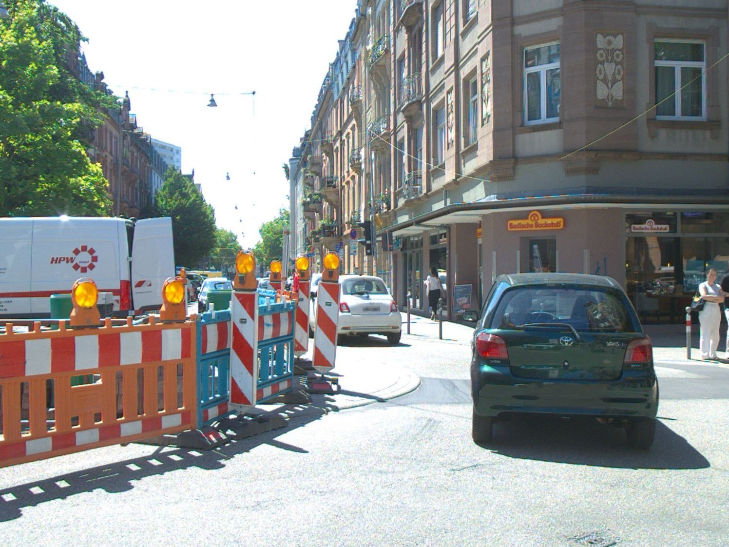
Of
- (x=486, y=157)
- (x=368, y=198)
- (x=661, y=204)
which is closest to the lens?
(x=661, y=204)

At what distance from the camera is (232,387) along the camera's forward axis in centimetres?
795

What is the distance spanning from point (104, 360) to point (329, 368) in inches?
234

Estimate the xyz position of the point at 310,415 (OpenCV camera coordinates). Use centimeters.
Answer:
(-57, 143, 837)

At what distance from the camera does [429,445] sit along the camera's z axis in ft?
22.8

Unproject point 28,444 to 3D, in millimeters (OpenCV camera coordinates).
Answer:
(-2510, 1223, 5904)

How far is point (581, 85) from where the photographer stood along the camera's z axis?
1962 centimetres

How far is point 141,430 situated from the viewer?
6.58 metres

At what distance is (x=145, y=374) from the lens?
7.24 metres

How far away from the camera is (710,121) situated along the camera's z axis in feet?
65.9

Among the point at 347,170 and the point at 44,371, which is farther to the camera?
the point at 347,170

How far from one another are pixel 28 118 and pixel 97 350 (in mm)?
18852

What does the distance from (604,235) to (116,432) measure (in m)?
15.3

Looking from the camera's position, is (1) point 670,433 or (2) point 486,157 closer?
(1) point 670,433

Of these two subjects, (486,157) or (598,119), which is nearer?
(598,119)

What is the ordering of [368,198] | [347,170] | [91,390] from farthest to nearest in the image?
[347,170] → [368,198] → [91,390]

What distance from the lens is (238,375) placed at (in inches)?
313

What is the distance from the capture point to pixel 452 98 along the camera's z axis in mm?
27305

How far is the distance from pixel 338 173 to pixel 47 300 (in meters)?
54.5

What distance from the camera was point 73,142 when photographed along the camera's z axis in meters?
30.3

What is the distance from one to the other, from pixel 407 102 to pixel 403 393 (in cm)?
2784

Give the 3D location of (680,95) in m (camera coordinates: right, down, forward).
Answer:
(8.17, -4.40, 20.30)

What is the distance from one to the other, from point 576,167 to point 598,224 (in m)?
1.51
